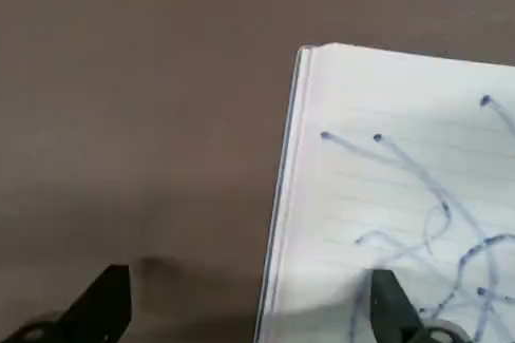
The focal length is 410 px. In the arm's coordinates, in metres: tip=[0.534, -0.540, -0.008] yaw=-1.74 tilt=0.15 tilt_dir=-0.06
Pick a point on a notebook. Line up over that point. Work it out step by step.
Notebook: pixel (452, 174)
Where the gripper would land: (252, 273)
Error right in the picture ≈ 0.072 m
Error up in the picture ≈ 0.039 m
Picture right, in the arm's axes = (cos(yaw), sin(yaw)) = (cos(-1.74), sin(-1.74)) = (-0.168, -0.986)
Picture up, in the arm's axes = (-sin(yaw), cos(yaw)) = (0.986, -0.168)
Move = error right · picture right + error up · picture up = 0.072 · (-0.168, -0.986) + 0.039 · (0.986, -0.168) = (0.026, -0.078) m
Target = tip + move = (0.534, -0.540) + (0.026, -0.078) = (0.560, -0.618) m
Length of the move = √(0.026² + (-0.078)²) = 0.082 m
Lined up before moving (within 0.02 m)? 0.082 ≥ 0.02, so no
